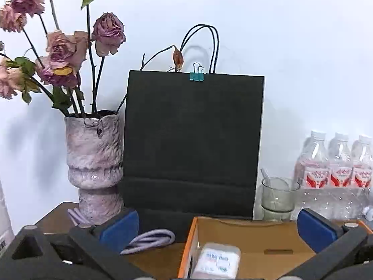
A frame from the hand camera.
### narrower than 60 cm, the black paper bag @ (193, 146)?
Yes.

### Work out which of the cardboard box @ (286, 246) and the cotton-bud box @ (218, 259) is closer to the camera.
The cotton-bud box.

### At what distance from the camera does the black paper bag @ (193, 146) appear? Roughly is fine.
Approx. 44 cm.

